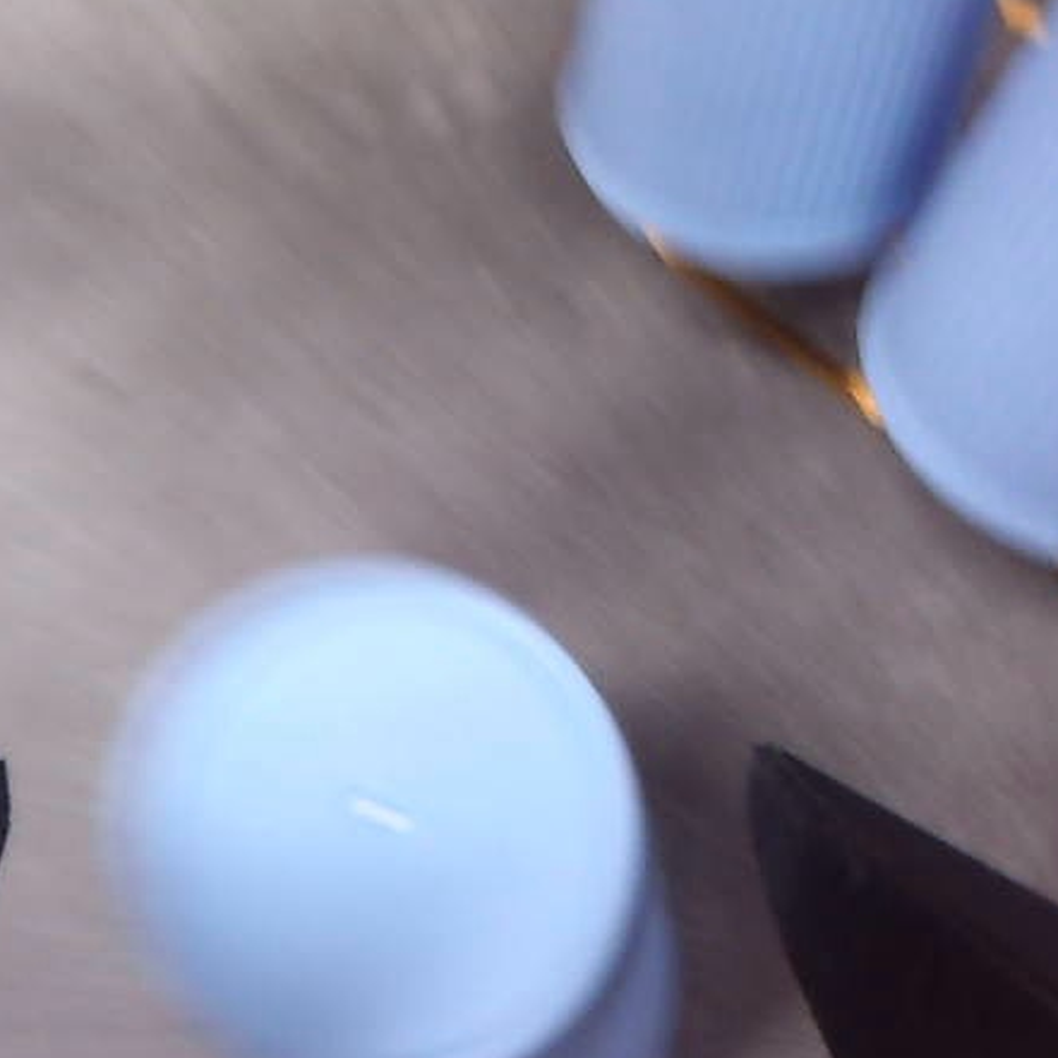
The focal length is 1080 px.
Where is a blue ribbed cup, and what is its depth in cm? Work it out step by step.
Position in the image: (759, 109)
Edges: (562, 117), (956, 117)
Size in pixels = 956 − 562 = 394 px
Physical size ≈ 7.8 cm
Depth = focal length × physical size ÷ size in pixels = 1080 × 7.8 ÷ 394 = 21.4 cm
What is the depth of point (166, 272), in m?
0.29
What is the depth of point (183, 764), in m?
0.12
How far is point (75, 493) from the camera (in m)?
0.27
